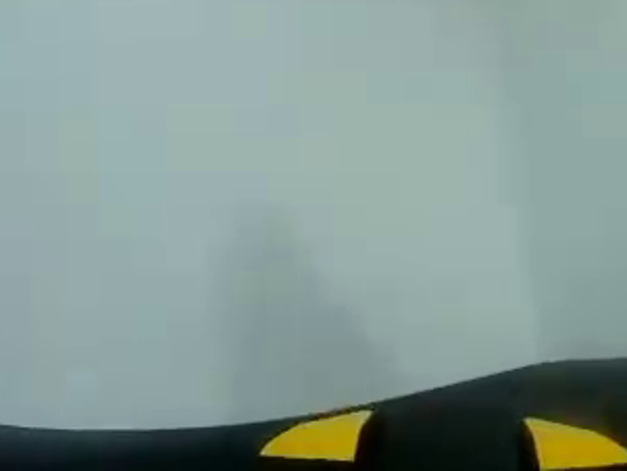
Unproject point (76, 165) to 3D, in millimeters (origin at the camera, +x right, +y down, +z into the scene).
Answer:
(-329, -85, 529)

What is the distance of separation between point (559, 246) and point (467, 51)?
1.558 ft

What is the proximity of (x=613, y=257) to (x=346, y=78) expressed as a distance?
0.587m

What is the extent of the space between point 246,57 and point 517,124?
609 mm

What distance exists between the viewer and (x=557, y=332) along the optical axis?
78.0 centimetres

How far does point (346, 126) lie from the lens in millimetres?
718

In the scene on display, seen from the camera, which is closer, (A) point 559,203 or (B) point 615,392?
(B) point 615,392

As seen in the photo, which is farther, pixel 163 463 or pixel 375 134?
pixel 375 134

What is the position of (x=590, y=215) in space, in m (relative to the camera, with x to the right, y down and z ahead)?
(0.519, -0.036, 0.716)

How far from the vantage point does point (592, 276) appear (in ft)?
2.333

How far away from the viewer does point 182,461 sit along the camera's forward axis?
1.249ft

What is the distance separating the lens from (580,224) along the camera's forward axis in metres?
0.738

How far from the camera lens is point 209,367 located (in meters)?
0.567

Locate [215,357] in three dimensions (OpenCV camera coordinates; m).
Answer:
(-0.139, 0.160, 0.573)

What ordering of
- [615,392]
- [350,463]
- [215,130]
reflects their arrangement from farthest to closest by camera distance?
[215,130] → [615,392] → [350,463]

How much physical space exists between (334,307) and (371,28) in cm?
51.7

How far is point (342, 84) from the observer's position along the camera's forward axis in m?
0.726

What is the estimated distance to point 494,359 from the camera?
75.9 centimetres

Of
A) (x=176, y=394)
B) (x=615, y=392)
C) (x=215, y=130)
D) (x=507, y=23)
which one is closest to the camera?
(x=615, y=392)

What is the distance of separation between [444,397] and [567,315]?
0.348m

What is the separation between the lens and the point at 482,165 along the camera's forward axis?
2.720ft

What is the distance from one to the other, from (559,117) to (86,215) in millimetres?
871
